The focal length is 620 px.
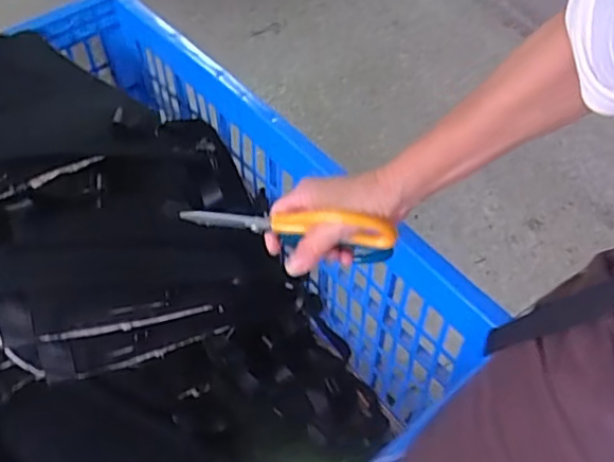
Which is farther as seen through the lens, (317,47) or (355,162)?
(317,47)

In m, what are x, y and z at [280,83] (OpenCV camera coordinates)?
(-0.068, -0.375, 1.565)

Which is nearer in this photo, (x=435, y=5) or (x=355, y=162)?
(x=355, y=162)

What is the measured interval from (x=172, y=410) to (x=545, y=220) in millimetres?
836

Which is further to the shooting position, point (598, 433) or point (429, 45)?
point (429, 45)

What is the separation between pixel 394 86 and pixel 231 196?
2.702 ft

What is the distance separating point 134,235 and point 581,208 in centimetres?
94.4

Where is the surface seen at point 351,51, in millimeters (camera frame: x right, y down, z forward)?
(119, -473, 1625)

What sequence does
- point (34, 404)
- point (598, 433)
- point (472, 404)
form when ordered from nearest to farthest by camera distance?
1. point (598, 433)
2. point (472, 404)
3. point (34, 404)

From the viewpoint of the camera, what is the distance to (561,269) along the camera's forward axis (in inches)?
46.07

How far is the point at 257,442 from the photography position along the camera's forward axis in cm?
86.4

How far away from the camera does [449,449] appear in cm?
46.2

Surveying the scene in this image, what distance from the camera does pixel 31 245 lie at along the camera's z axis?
721 millimetres

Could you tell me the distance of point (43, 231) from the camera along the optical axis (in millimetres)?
731

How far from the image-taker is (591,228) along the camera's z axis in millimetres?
1259

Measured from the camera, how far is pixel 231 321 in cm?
82.3

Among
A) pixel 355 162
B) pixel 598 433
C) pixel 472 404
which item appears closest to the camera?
pixel 598 433

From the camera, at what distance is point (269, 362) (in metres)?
0.939

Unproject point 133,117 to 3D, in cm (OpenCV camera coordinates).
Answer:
(-23.6, -15.5, 84.2)

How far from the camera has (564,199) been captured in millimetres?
1288

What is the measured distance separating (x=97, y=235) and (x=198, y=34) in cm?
107.1

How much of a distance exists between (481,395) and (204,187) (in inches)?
19.40

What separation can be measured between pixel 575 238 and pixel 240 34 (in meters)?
1.018
